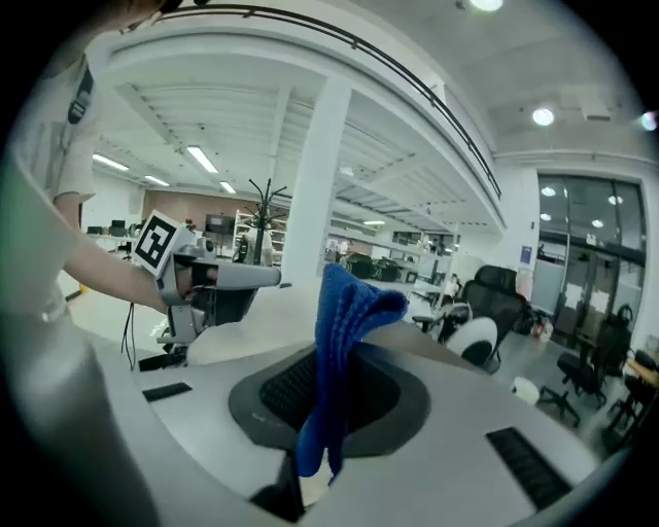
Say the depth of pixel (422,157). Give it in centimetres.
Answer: ~178.7 cm
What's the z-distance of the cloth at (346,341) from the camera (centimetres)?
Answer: ~7.1 cm
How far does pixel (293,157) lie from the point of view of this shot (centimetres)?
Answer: ~270.5 cm
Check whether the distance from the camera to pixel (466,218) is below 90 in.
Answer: no
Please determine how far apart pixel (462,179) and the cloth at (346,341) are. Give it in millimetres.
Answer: ~2852 mm
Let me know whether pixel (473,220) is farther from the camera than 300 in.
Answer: no
